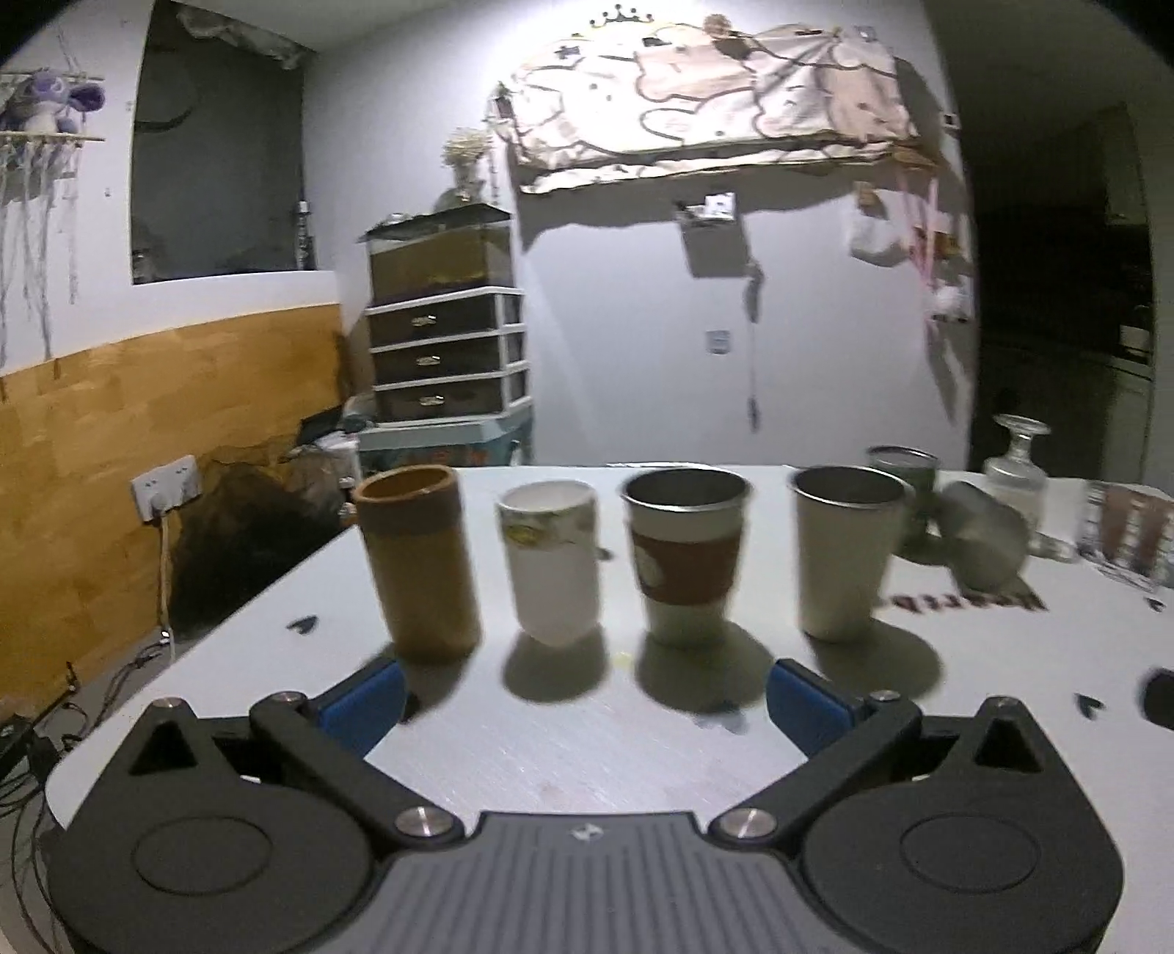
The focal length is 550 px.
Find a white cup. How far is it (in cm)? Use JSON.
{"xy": [548, 521], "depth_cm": 32.6}
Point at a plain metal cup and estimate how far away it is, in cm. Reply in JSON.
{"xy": [850, 511], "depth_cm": 29.7}
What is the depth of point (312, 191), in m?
1.244
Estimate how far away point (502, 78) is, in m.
1.019
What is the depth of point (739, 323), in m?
1.195
